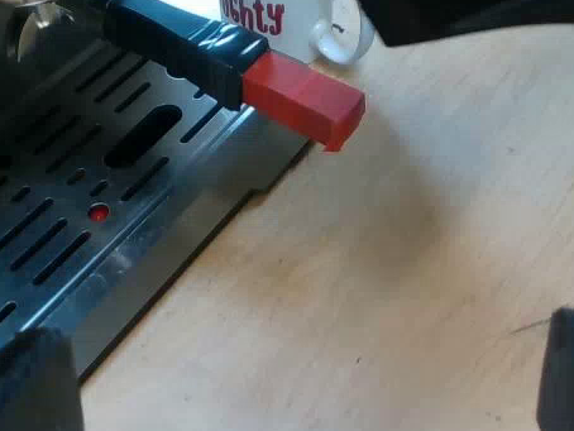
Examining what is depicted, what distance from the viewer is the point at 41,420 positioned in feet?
0.340

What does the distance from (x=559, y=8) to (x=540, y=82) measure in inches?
13.60

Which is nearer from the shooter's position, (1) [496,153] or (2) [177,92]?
(2) [177,92]

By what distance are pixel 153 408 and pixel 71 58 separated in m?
0.215

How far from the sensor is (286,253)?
44.1cm

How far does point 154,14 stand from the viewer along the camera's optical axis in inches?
12.44

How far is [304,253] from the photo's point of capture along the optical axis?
440 mm

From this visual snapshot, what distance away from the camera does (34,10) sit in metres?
0.348

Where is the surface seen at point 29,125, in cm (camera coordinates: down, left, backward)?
(-5.0, 14.4, -43.0)

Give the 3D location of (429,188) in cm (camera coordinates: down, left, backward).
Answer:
(-1.6, -8.7, -47.0)

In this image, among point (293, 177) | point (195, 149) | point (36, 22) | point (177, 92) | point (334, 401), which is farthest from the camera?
point (293, 177)

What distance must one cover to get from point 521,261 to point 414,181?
82 millimetres

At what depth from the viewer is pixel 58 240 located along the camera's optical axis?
1.241ft

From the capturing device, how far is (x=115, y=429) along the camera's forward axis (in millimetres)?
375

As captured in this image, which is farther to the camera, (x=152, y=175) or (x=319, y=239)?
(x=319, y=239)

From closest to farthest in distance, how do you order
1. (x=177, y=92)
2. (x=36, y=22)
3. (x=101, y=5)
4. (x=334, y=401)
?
(x=101, y=5), (x=36, y=22), (x=334, y=401), (x=177, y=92)

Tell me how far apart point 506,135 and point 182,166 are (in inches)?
8.61

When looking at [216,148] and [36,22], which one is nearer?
[36,22]

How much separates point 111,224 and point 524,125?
0.278m

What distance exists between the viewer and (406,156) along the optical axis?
1.602 feet

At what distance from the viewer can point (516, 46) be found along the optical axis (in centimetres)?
55.5

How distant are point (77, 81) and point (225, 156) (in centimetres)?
10.8

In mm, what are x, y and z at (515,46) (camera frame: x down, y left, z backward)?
(-123, -165, -555)
